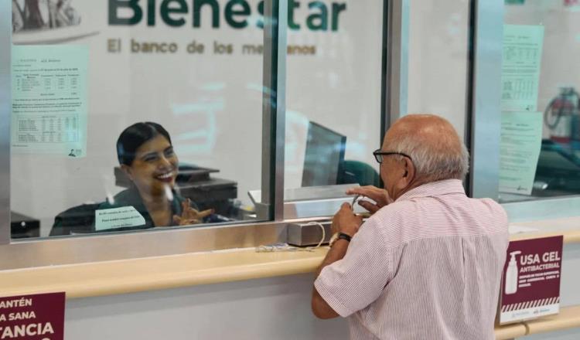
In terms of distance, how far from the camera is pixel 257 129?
3971 millimetres

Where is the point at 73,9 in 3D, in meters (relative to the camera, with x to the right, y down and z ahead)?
(-1.27, -0.94, 4.72)

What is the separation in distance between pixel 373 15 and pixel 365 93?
0.43 meters

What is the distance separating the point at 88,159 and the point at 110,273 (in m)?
2.15

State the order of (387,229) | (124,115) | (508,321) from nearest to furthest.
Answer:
(387,229) → (508,321) → (124,115)

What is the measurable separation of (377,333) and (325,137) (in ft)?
4.46

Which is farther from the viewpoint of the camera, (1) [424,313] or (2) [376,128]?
(2) [376,128]

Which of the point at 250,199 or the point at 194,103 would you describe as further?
the point at 194,103

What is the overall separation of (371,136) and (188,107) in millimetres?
1515

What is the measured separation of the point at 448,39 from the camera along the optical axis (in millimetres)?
3533

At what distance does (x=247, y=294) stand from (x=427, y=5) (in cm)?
174

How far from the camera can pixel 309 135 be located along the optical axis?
3.63 m

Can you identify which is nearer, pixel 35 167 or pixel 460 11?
pixel 460 11

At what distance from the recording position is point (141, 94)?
4.77 m

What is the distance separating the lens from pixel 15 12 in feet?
9.25

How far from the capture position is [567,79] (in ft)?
12.8

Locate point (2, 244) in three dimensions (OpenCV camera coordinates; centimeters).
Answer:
(-83, 21, 231)

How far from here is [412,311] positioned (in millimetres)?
2244

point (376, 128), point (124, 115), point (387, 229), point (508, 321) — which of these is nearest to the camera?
point (387, 229)

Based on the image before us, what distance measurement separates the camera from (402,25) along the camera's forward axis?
3076mm

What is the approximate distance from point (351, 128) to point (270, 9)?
1.84m

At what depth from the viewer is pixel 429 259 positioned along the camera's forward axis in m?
2.23

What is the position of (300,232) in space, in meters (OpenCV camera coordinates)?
(0.03, 0.21, 2.69)
